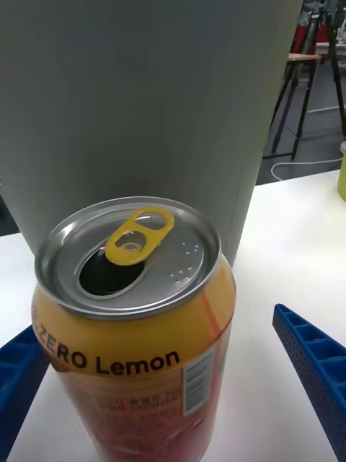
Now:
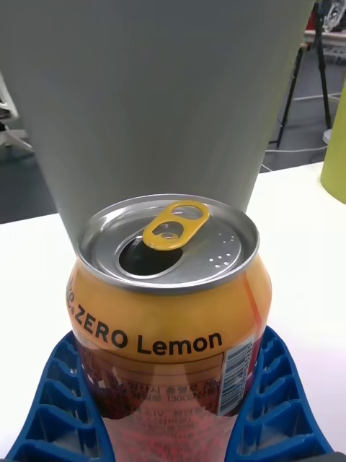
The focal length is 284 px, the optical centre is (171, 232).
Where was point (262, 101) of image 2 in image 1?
[247, 81]
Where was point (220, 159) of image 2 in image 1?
[195, 158]
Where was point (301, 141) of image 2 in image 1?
[317, 152]
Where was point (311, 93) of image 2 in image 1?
[326, 105]
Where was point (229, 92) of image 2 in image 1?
[195, 64]
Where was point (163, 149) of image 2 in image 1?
[114, 145]
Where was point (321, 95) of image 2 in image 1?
[337, 106]
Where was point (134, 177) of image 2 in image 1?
[82, 182]
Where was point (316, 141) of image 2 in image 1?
[334, 153]
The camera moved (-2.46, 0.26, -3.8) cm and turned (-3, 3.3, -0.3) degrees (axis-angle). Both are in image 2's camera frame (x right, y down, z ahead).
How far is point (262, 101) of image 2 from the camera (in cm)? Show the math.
In image 1: (247, 81)
Lens distortion: small
With the camera's turn undone = (247, 81) rotated by (3, -3.3, 0.3) degrees = (233, 64)
Disparity in y = 64 - 101 = -37 px
Pixels from centre = 64 - 232 = -168 px
Depth = (focal length * move down - pixels from centre * move ahead) / disparity = (284 * 0.26 - (-168) * (-3.8)) / (-37) = (73.84 - 638.4) / (-37) = -564.56 / (-37) = 15.3 cm
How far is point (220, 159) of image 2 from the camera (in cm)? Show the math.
In image 1: (195, 158)
Lens distortion: small
With the camera's turn undone = (195, 158) rotated by (3, -3.3, 0.3) degrees = (179, 142)
Disparity in x = 179 - 220 = -41 px
Pixels from centre = 179 - 171 = 8 px
Depth = (focal length * move right - pixels from centre * move ahead) / disparity = (284 * (-2.46) - 8 * (-3.8)) / (-41) = (-698.64 - (-30.4)) / (-41) = -668.24 / (-41) = 16.3 cm
